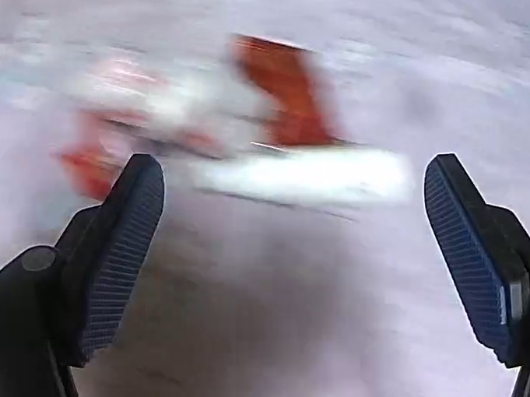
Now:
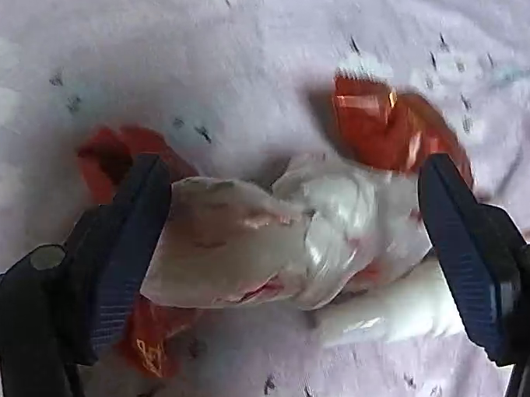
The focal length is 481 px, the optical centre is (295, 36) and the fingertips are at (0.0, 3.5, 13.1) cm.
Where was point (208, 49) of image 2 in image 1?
[185, 31]
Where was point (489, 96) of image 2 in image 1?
[383, 73]
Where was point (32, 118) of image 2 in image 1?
[60, 62]
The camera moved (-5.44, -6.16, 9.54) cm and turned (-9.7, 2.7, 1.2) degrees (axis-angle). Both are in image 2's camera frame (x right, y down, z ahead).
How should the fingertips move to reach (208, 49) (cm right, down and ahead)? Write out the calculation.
Match in image 1: (185, 31)
Lens distortion: small
Without the rotation = (185, 31) rotated by (9.7, -2.7, -1.2) degrees = (158, -49)
Shift in y = -49 − 49 = -98 px
Pixels from centre = -49 − 36 = -85 px
Depth = (focal length × move down − pixels from centre × move ahead) / shift = (481 × (-6.16) − (-85) × 9.54) / (-98) = (-2962.96 − (-810.9)) / (-98) = -2152.06 / (-98) = 22.0 cm
Right of the camera = (x − centre x) × depth / focal length = (208 − 295) × 22.0 / 481 = -4.0 cm
Down from the camera = (y − centre y) × depth / focal length = (49 − 36) × 22.0 / 481 = 0.6 cm
Offset = (right, down, depth) − fingertips = (-4.0, 0.6, 22.0) − (0.0, 3.5, 13.1) = (-4.0, -2.9, 8.9) cm
Would closing now pinch that exact spot? no
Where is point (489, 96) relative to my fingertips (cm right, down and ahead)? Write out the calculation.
Match in image 1: (383, 73)
Lens distortion: too large to triangulate
Depth by eye ≈ 22.6 cm
Right of the camera ≈ 9.8 cm
Down from the camera ≈ 3.0 cm
Offset = (right, down, depth) − fingertips = (9.8, 3.0, 22.6) − (0.0, 3.5, 13.1) = (9.8, -0.5, 9.5) cm
Would closing now pinch that exact spot? no
